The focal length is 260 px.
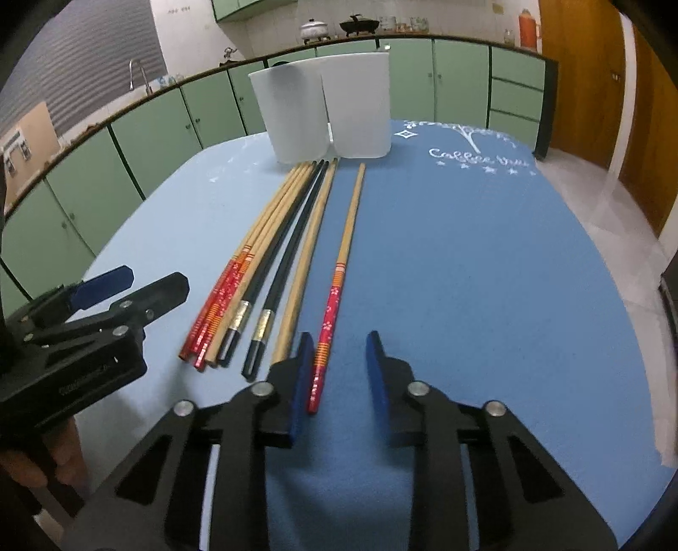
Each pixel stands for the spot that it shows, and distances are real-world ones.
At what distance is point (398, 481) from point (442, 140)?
0.352 m

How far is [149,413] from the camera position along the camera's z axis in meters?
0.108

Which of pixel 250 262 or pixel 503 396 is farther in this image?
pixel 250 262

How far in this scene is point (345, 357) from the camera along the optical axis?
0.125 m

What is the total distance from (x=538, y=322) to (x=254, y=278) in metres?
0.179

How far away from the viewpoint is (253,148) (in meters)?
0.354

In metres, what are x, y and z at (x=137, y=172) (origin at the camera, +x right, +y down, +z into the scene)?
(-1.098, -0.568, 1.001)

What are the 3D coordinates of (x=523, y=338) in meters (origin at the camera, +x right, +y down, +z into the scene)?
(0.100, 0.033, 0.114)

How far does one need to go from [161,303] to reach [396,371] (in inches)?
4.59

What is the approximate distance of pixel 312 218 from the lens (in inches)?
7.78

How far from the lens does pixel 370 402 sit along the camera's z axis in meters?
0.108

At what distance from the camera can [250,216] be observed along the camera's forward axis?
222 mm

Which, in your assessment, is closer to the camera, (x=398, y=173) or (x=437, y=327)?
(x=437, y=327)

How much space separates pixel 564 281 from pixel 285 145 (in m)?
0.305

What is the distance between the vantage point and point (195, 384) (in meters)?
0.121

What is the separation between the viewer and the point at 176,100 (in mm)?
1011

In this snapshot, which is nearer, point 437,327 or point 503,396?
point 503,396
